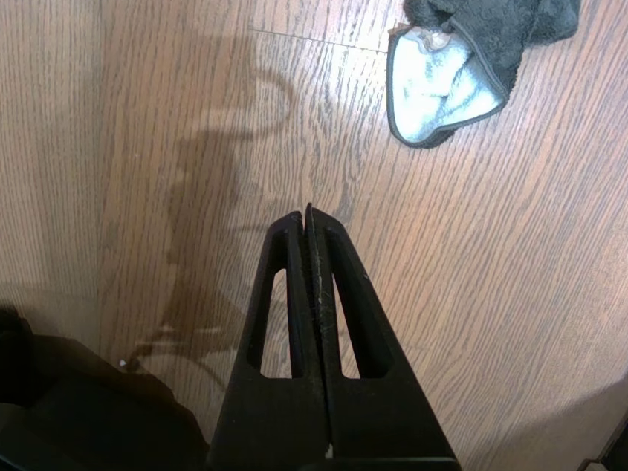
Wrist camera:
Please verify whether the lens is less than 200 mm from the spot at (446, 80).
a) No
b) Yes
a
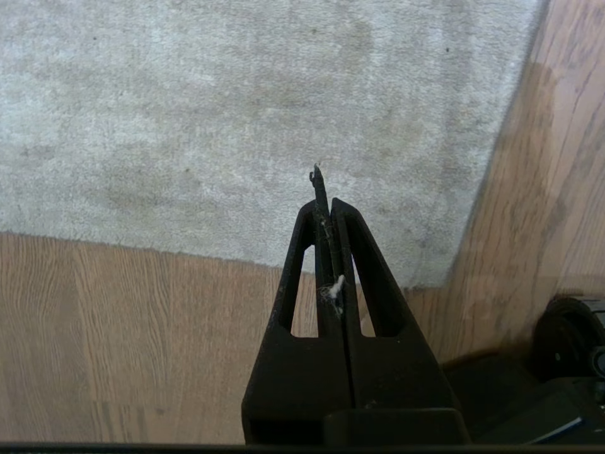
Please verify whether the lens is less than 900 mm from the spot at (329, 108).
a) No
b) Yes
b
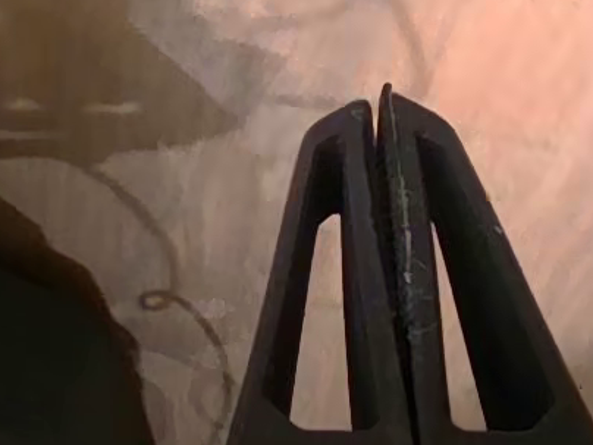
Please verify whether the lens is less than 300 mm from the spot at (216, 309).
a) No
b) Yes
a
